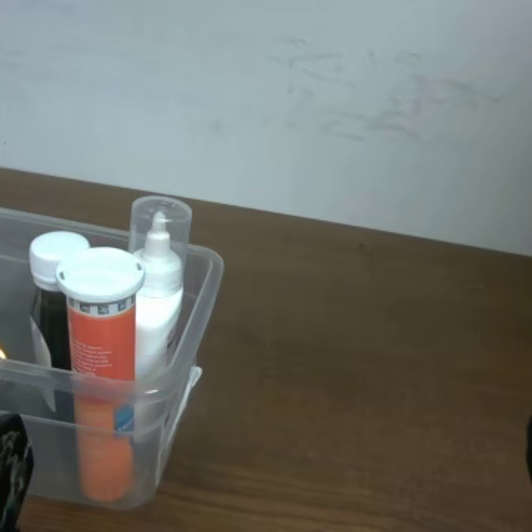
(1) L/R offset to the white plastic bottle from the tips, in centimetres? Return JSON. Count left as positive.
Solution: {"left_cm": 5.1}
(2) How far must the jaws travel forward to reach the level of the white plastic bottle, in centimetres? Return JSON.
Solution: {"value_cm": 15.0}
